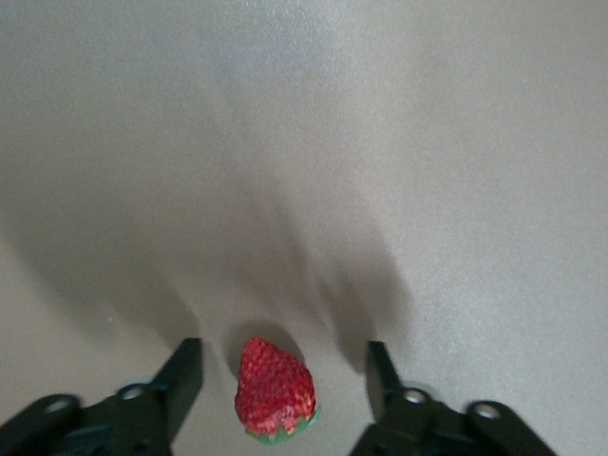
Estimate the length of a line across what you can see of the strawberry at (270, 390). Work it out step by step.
Real size ≈ 3.0 cm
Edges: (237, 386), (315, 397)
Size in the image = sqrt((315 - 237)^2 + (397 - 386)^2) = 79 px
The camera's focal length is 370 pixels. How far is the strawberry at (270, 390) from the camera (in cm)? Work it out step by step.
Distance = focal length * real size / size in the image = 370 * 3.0 / 79 = 14.1 cm
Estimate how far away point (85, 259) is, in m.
0.15
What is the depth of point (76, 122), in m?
0.14
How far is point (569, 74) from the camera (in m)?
0.13
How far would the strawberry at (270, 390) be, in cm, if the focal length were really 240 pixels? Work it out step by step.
Distance = focal length * real size / size in the image = 240 * 3.0 / 79 = 9.1 cm
